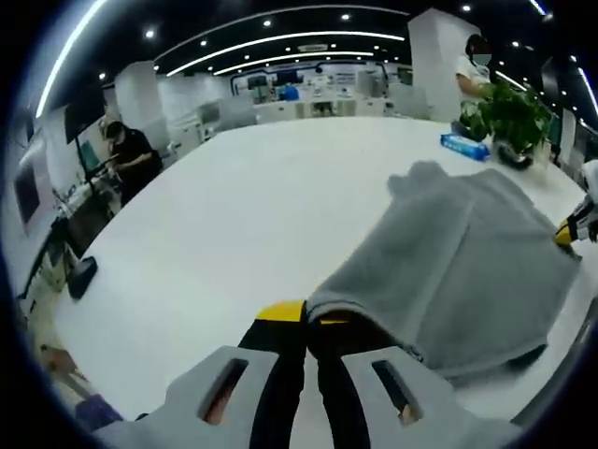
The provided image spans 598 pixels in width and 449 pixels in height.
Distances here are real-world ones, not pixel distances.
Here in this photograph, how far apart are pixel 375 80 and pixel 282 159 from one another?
136.85 inches

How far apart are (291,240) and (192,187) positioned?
1.076ft

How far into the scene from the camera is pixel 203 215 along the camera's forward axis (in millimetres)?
307

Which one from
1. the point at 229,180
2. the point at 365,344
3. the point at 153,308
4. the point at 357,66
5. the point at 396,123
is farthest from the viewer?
the point at 357,66

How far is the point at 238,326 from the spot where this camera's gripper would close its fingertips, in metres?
0.080

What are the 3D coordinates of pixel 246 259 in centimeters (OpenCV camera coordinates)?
(-7.0, 4.9, 22.0)

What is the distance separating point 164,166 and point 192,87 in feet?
14.243

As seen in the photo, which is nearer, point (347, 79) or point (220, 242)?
point (220, 242)

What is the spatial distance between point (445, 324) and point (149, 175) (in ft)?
6.827

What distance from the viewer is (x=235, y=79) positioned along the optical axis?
502.8 centimetres

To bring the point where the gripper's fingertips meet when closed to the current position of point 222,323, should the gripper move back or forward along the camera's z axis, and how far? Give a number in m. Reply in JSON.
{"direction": "forward", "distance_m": 0.030}

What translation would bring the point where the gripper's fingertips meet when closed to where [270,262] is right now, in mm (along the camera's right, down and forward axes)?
(-37, -1, 89)

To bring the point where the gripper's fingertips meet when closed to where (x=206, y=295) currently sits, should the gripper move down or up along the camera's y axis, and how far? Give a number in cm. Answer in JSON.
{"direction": "down", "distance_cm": 3.2}

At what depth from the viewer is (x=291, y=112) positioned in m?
2.355

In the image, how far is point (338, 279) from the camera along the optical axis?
0.435ft

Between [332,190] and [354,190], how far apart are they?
0.037m

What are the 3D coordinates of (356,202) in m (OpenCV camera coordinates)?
(0.074, -0.023, 0.291)

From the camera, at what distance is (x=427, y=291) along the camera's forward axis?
0.381 feet

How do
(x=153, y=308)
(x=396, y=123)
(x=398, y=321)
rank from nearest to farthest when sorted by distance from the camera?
(x=398, y=321), (x=153, y=308), (x=396, y=123)

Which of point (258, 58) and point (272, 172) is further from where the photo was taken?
point (258, 58)

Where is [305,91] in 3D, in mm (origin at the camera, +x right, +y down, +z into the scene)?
(-27, -1982, 2672)

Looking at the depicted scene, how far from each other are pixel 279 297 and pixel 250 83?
6307 millimetres

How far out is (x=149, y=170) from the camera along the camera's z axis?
137.3 cm

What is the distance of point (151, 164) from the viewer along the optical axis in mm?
1389

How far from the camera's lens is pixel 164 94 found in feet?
10.509

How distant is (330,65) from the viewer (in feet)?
15.366

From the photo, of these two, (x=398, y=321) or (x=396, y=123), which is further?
(x=396, y=123)
